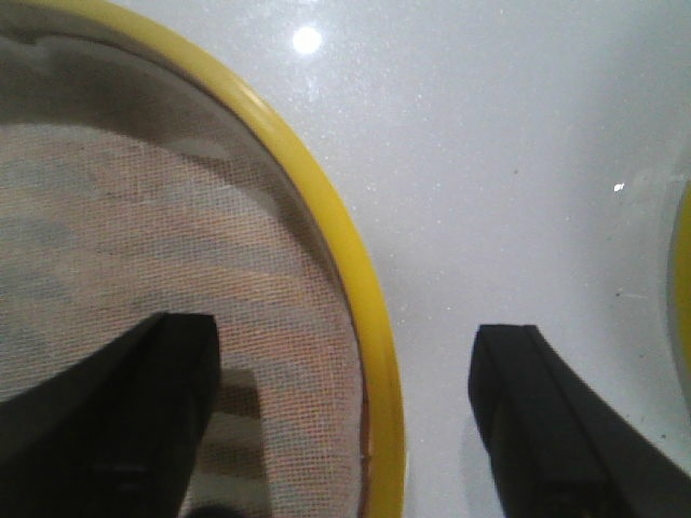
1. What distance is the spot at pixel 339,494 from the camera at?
about 16.0 cm
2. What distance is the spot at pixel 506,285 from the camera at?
about 17.4 cm
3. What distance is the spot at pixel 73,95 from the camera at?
about 16.7 cm
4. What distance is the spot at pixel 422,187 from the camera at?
about 17.9 cm
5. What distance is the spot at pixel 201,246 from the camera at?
about 16.8 cm
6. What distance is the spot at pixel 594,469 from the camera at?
about 7.2 cm
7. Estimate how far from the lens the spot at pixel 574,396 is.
about 8.7 cm
